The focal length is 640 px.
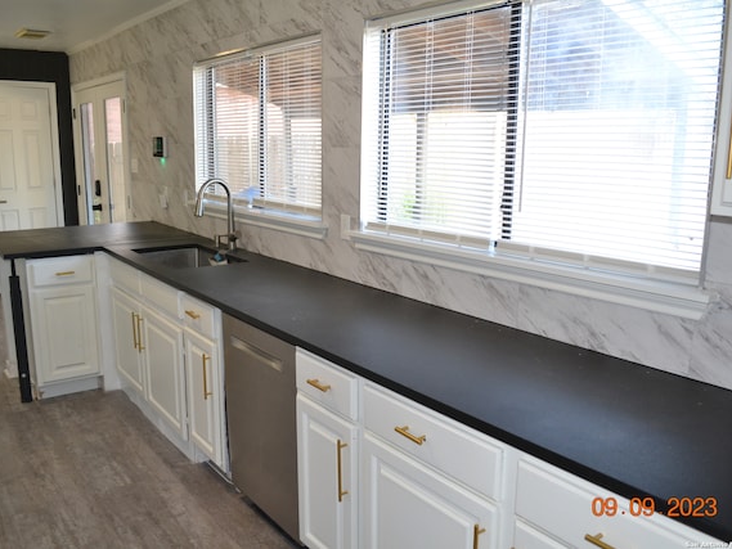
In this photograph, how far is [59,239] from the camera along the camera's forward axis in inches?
163

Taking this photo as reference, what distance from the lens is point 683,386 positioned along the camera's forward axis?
5.60ft

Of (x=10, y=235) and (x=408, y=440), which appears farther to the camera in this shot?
(x=10, y=235)

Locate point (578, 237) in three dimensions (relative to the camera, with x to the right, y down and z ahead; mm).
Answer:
(673, -118, 2016)

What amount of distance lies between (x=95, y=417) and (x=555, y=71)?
3027 millimetres

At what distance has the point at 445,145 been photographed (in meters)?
2.44

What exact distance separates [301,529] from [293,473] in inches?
7.7

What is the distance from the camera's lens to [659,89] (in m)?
1.75

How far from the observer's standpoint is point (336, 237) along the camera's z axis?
10.0 ft

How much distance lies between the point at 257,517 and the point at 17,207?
203 inches

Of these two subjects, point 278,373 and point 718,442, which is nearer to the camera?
point 718,442

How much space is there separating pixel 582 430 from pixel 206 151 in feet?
11.1

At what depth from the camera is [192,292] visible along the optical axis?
275 cm

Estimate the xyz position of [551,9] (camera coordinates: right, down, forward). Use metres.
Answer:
(0.58, -0.83, 2.00)

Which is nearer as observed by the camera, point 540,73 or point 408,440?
point 408,440

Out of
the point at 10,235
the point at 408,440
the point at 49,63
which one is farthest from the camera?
the point at 49,63

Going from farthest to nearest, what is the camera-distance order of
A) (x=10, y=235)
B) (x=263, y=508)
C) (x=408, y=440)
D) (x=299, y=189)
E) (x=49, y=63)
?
(x=49, y=63)
(x=10, y=235)
(x=299, y=189)
(x=263, y=508)
(x=408, y=440)

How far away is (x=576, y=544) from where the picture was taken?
51.9 inches

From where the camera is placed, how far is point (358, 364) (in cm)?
186

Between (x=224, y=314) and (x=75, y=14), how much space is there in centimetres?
339

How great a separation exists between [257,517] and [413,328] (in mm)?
1084

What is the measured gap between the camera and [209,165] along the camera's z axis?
422cm

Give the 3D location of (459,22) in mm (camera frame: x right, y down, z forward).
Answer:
(343, -920, 2331)
